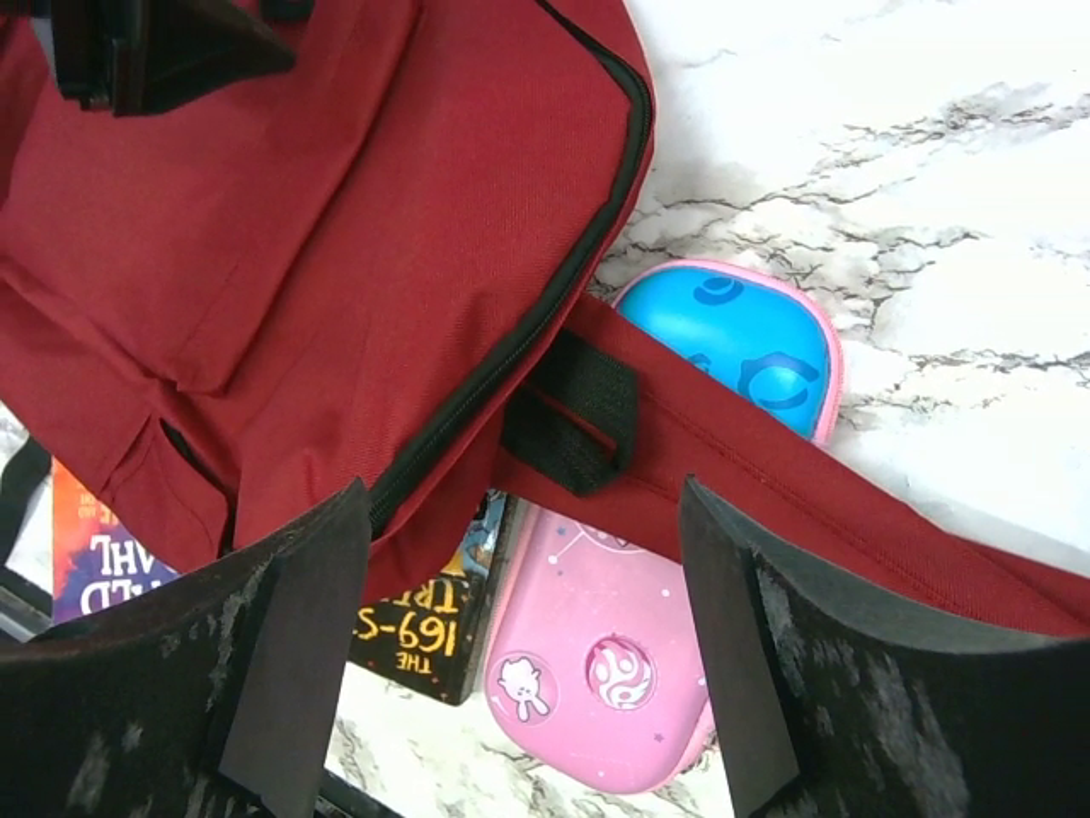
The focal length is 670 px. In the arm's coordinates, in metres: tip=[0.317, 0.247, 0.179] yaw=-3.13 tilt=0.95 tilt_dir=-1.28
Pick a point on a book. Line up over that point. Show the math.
Book: at (421, 639)
Going straight down, the gripper lands at: (638, 471)
Error right in the image: about -0.118 m
Error up in the image: about -0.087 m
Image right, in the arm's axes = (cos(yaw), sin(yaw)) = (cos(-3.13), sin(-3.13)) = (-1.000, -0.012)
Image up, in the arm's axes = (-sin(yaw), cos(yaw)) = (0.012, -1.000)
Move = error right * image right + error up * image up = -0.118 * (-1.000, -0.012) + (-0.087) * (0.012, -1.000) = (0.117, 0.088) m
Target = tip + move = (0.317, 0.247) + (0.117, 0.088) = (0.434, 0.335) m
Distance to move = sqrt(0.117^2 + 0.088^2) = 0.146 m
Lined up to begin with (within 0.02 m)? 0.146 >= 0.02, so no
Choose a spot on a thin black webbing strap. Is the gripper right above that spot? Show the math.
Thin black webbing strap: at (569, 418)
Going straight down, the gripper lands at: (638, 471)
Error right in the image: about -0.026 m
Error up in the image: about 0.020 m
Image right, in the arm's axes = (cos(yaw), sin(yaw)) = (cos(-3.13), sin(-3.13)) = (-1.000, -0.012)
Image up, in the arm's axes = (-sin(yaw), cos(yaw)) = (0.012, -1.000)
Move = error right * image right + error up * image up = -0.026 * (-1.000, -0.012) + 0.020 * (0.012, -1.000) = (0.026, -0.020) m
Target = tip + move = (0.317, 0.247) + (0.026, -0.020) = (0.343, 0.227) m
Distance to move = sqrt(0.026^2 + (-0.020)^2) = 0.033 m
Lined up (within 0.02 m)? 0.033 >= 0.02, so no
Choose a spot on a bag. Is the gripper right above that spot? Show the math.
Bag: at (232, 282)
Going straight down, the gripper lands at: (638, 471)
Error right in the image: about -0.209 m
Error up in the image: about 0.091 m
Image right, in the arm's axes = (cos(yaw), sin(yaw)) = (cos(-3.13), sin(-3.13)) = (-1.000, -0.012)
Image up, in the arm's axes = (-sin(yaw), cos(yaw)) = (0.012, -1.000)
Move = error right * image right + error up * image up = -0.209 * (-1.000, -0.012) + 0.091 * (0.012, -1.000) = (0.210, -0.088) m
Target = tip + move = (0.317, 0.247) + (0.210, -0.088) = (0.527, 0.159) m
Distance to move = sqrt(0.210^2 + (-0.088)^2) = 0.228 m
Lined up (within 0.02 m)? 0.228 >= 0.02, so no
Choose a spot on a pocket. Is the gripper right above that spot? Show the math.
Pocket: at (157, 229)
Going straight down, the gripper lands at: (638, 471)
Error right in the image: about -0.261 m
Error up in the image: about 0.124 m
Image right, in the arm's axes = (cos(yaw), sin(yaw)) = (cos(-3.13), sin(-3.13)) = (-1.000, -0.012)
Image up, in the arm's axes = (-sin(yaw), cos(yaw)) = (0.012, -1.000)
Move = error right * image right + error up * image up = -0.261 * (-1.000, -0.012) + 0.124 * (0.012, -1.000) = (0.262, -0.121) m
Target = tip + move = (0.317, 0.247) + (0.262, -0.121) = (0.579, 0.126) m
Distance to move = sqrt(0.262^2 + (-0.121)^2) = 0.289 m
Lined up (within 0.02 m)? 0.289 >= 0.02, so no
